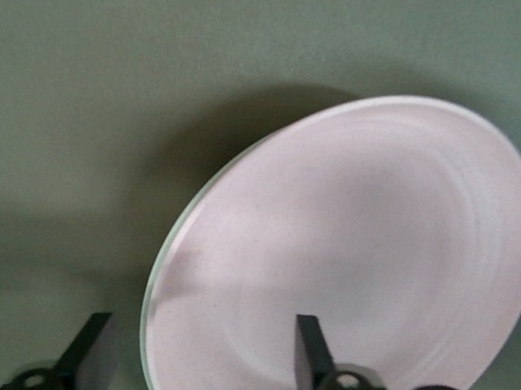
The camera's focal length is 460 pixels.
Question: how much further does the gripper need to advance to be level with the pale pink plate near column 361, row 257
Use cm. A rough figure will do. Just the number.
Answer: 6

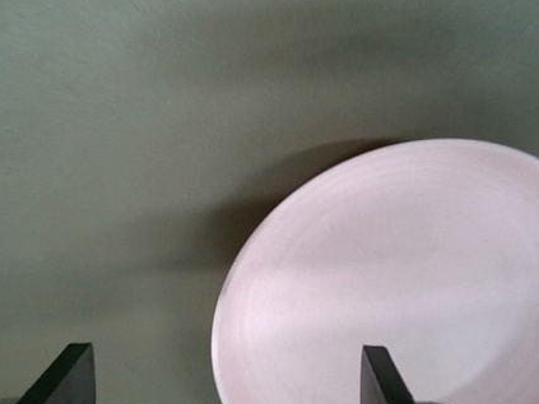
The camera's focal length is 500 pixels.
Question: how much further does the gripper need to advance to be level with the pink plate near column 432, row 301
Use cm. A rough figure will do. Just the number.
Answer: 9

